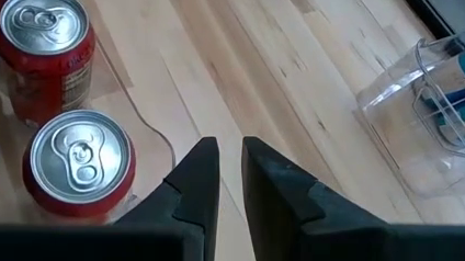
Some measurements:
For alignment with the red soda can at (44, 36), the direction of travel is left.
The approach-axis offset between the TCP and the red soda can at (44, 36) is 13 centimetres.
